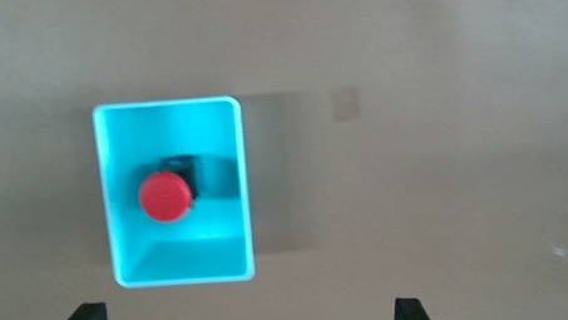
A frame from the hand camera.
For alignment with the red button, is a rightward move of the end effector required? True or false?
Answer:
False
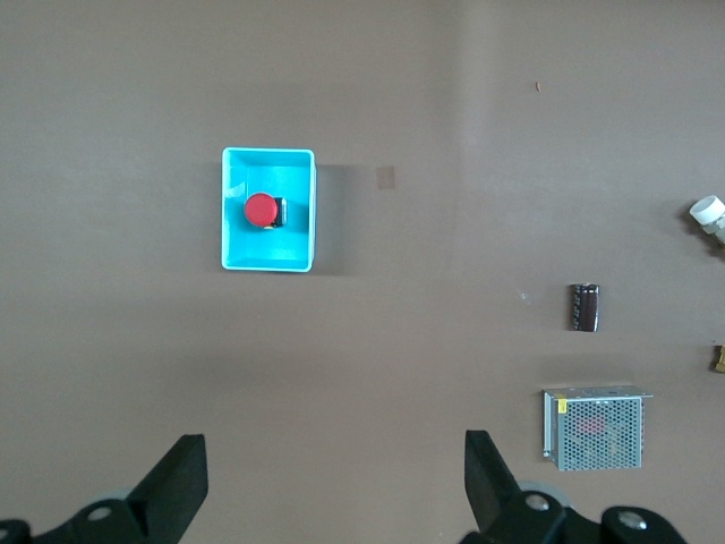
For alignment with the red button, is a rightward move of the end effector required? True or false?
Answer:
False
